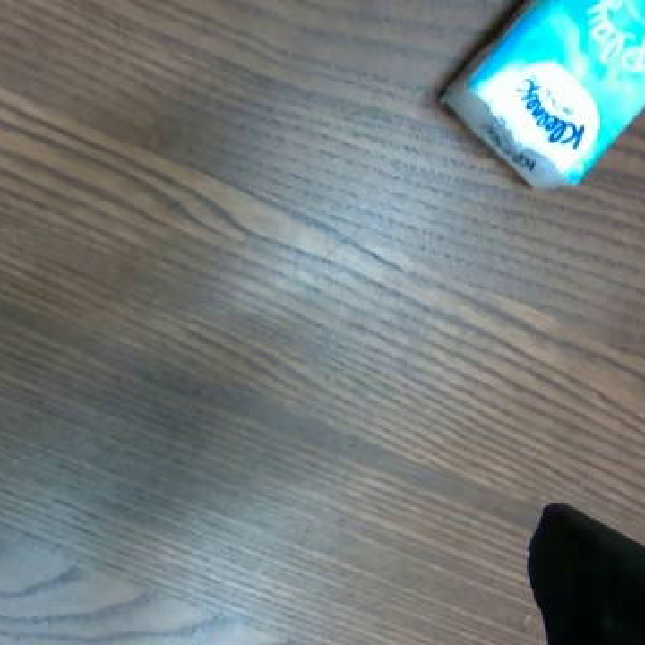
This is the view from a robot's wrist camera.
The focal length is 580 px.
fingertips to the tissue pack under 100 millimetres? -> no
